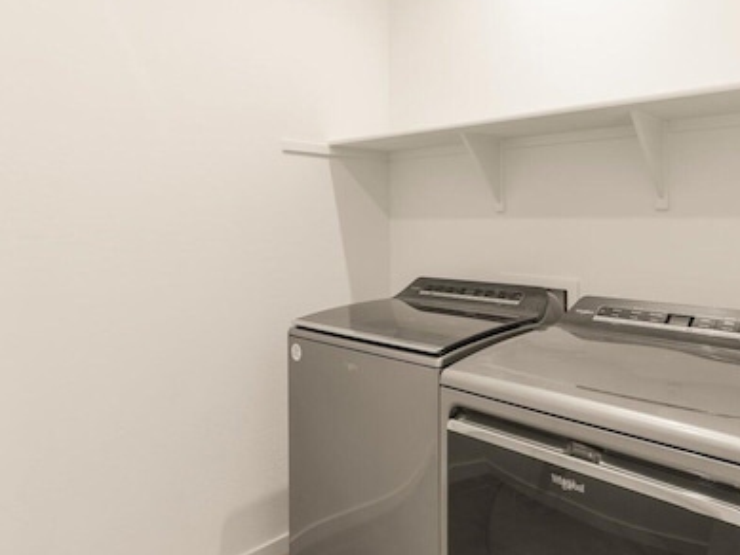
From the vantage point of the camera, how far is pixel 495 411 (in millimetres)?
1203

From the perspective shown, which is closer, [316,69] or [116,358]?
[116,358]

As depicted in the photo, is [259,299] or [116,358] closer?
[116,358]

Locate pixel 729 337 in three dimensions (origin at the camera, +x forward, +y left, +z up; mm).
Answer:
(1337, -892, -144)

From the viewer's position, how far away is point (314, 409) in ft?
5.52

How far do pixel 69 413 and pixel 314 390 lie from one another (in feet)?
2.23

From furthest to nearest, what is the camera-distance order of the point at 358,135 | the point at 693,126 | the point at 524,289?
1. the point at 358,135
2. the point at 524,289
3. the point at 693,126

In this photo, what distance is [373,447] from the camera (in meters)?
1.51

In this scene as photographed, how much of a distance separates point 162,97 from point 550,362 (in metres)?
1.38

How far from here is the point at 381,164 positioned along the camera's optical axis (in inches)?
94.2

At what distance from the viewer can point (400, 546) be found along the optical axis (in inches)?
57.7

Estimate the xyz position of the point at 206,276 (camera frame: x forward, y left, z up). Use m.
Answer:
(1.86, 0.54, 0.01)

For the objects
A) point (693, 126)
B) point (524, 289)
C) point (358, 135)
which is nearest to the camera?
point (693, 126)

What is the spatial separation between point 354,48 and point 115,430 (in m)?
1.67

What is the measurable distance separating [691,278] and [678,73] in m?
0.62

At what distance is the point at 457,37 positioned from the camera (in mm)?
2118

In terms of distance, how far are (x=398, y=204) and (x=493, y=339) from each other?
1056 mm

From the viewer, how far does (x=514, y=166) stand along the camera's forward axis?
1.98 metres

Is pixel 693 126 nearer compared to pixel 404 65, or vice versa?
pixel 693 126

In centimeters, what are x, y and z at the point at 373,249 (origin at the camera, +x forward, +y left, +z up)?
(239, -2, 13)

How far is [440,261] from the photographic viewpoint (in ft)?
7.41

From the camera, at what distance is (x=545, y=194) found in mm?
1901

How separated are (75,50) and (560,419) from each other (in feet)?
5.14
